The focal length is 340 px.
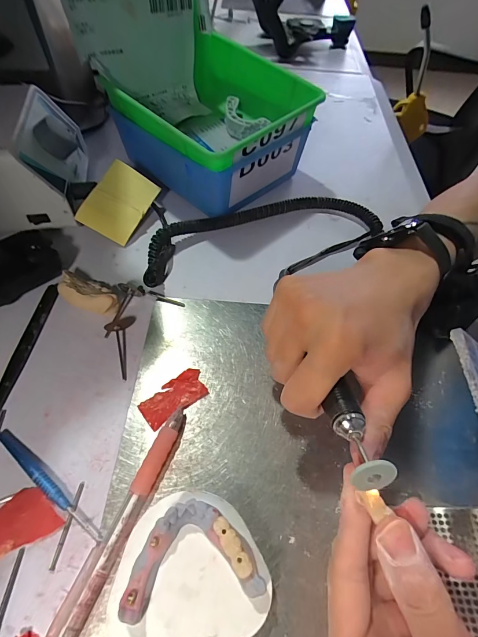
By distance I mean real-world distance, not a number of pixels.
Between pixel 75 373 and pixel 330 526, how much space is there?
20.1 cm

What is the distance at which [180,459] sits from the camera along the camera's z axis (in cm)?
22.0

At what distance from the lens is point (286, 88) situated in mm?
347

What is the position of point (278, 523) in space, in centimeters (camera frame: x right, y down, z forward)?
(2.4, 12.2, 20.2)

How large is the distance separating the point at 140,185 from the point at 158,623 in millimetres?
332

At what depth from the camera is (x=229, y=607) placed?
0.169m

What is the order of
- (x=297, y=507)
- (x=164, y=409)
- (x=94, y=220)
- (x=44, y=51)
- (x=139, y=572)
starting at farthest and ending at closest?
(x=44, y=51), (x=94, y=220), (x=164, y=409), (x=297, y=507), (x=139, y=572)

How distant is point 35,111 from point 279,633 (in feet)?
1.426

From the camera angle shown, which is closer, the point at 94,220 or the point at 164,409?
the point at 164,409

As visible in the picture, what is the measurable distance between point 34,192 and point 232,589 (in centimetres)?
32.1

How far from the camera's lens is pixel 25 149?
0.930 feet

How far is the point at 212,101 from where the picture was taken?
15.94 inches

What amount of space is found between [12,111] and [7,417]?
0.255 meters

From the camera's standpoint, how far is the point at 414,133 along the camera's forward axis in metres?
0.580

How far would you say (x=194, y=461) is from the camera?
220mm

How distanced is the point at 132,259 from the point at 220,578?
0.255 m

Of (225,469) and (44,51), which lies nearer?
(225,469)

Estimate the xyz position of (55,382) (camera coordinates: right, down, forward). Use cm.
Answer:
(-13.4, 4.7, 24.8)

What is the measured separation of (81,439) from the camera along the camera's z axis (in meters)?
0.227

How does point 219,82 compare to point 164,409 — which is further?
point 219,82

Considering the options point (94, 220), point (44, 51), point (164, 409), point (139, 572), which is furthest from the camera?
point (44, 51)

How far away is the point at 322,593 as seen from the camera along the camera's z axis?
18.5cm

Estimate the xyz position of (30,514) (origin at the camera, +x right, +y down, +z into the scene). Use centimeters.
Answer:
(-12.2, 11.5, 19.9)
